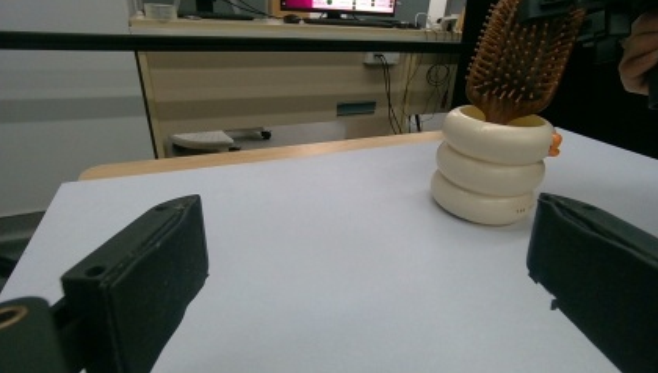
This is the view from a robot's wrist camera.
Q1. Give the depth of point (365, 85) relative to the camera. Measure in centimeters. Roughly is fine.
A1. roughly 163 cm

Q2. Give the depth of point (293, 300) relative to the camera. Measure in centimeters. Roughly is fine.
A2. roughly 24 cm

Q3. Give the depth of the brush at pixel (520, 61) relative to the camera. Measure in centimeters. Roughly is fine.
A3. roughly 32 cm

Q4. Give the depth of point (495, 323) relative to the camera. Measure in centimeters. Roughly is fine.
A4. roughly 23 cm

